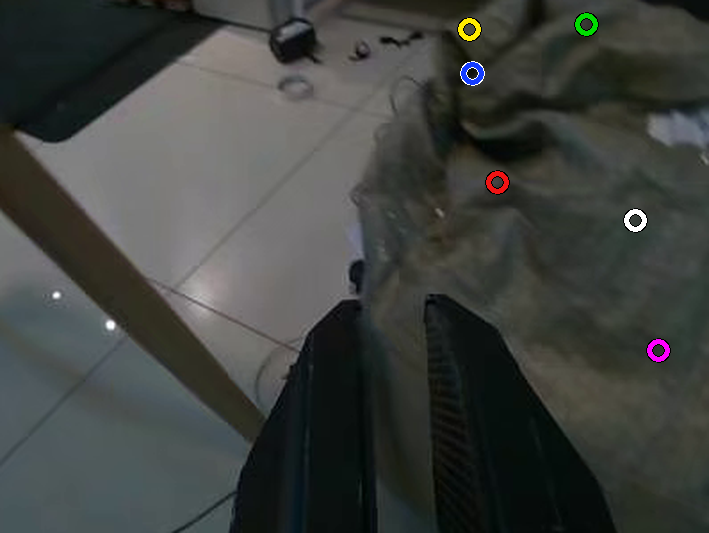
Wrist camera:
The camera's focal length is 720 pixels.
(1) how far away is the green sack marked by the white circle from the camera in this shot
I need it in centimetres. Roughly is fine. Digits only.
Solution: 52
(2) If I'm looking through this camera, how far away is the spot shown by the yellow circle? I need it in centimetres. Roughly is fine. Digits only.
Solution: 64
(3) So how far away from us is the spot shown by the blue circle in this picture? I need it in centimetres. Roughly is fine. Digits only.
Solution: 64
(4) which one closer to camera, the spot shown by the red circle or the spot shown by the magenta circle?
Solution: spot shown by the magenta circle
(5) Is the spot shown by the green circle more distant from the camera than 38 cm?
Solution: Yes
